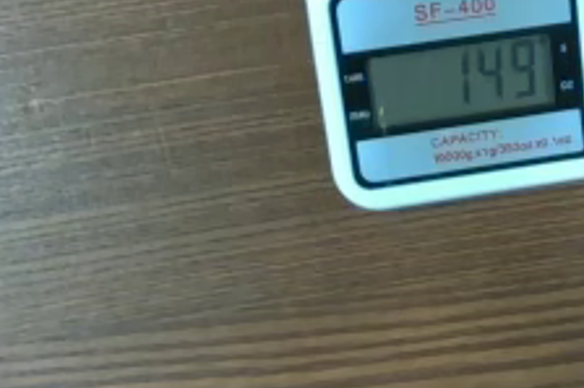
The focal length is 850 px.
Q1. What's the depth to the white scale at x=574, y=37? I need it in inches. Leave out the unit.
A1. 9.3

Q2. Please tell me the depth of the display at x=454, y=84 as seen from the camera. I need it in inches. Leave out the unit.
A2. 9.3

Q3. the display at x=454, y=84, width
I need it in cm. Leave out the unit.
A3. 2.1

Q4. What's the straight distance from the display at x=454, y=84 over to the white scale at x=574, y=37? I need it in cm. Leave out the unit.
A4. 3.6

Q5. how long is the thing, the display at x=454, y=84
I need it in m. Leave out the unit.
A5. 0.051

